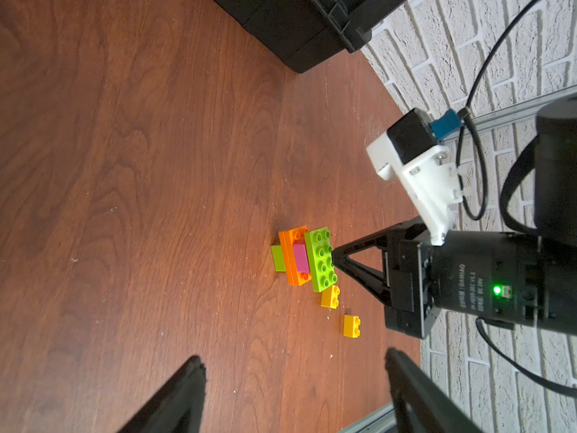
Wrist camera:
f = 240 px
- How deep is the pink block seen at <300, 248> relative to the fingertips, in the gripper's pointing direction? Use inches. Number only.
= 7.1
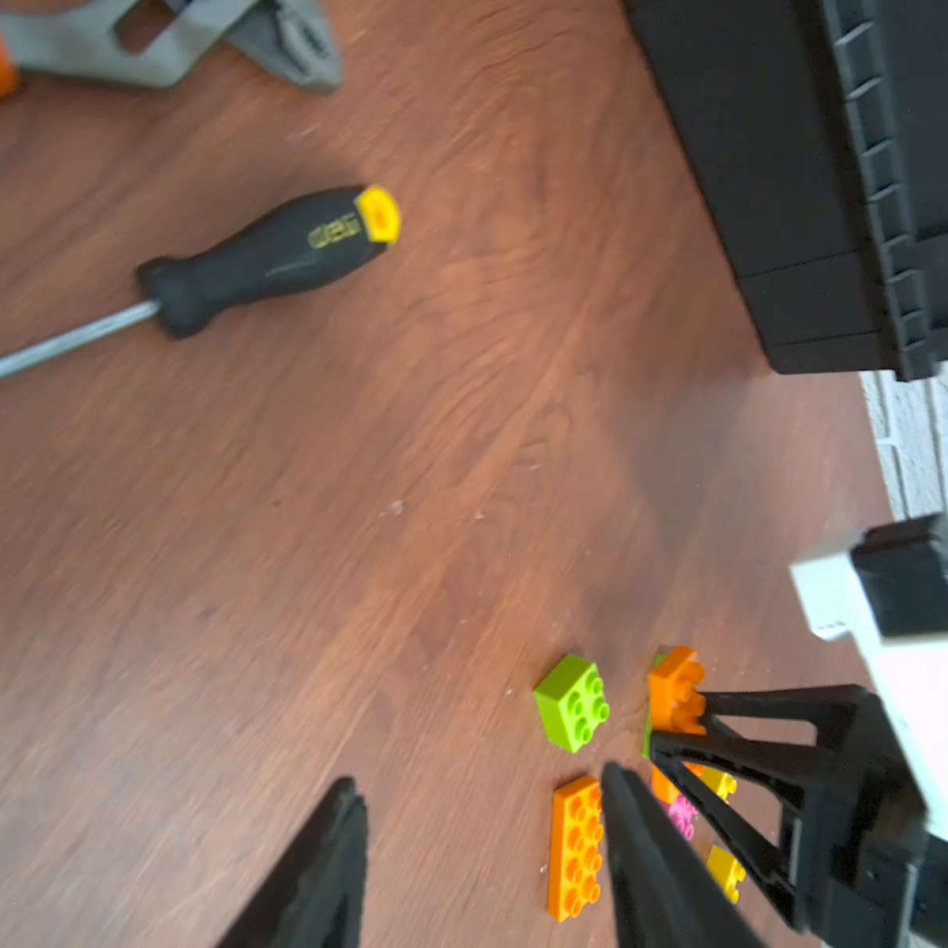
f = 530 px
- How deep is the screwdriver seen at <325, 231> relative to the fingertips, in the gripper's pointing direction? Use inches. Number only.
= 5.1
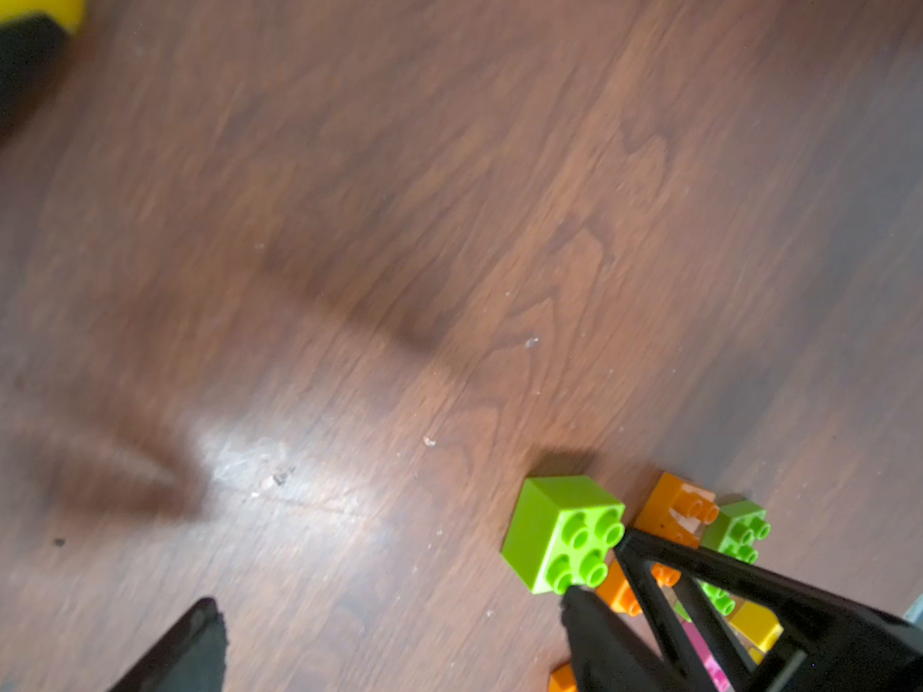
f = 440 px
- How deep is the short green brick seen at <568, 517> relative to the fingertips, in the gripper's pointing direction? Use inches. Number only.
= 2.0
